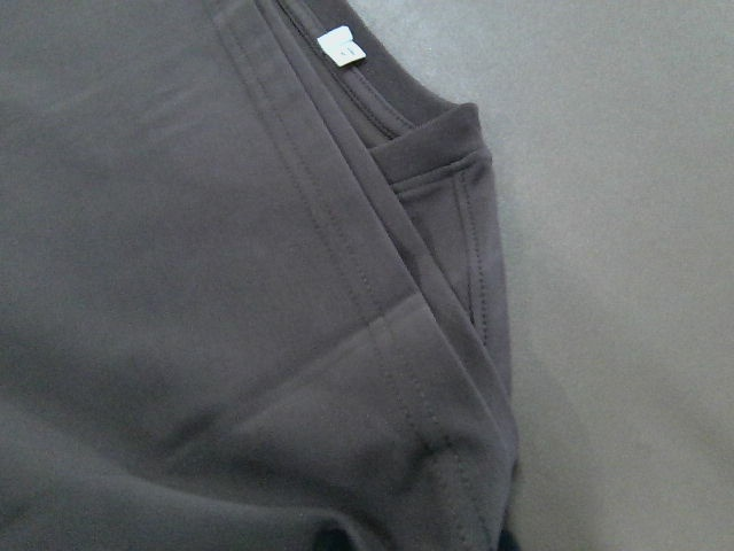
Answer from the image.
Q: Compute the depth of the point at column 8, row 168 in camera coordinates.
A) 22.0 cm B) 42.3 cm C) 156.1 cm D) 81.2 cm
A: A
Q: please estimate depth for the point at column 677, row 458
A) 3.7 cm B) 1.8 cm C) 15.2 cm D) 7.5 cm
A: C
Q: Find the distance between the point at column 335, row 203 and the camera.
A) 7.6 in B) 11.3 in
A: A
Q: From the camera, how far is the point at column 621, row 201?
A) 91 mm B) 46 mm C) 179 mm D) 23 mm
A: C
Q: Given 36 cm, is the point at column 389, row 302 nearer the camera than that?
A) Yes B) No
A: A
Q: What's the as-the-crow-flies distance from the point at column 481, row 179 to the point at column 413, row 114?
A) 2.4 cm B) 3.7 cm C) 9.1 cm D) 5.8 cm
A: B
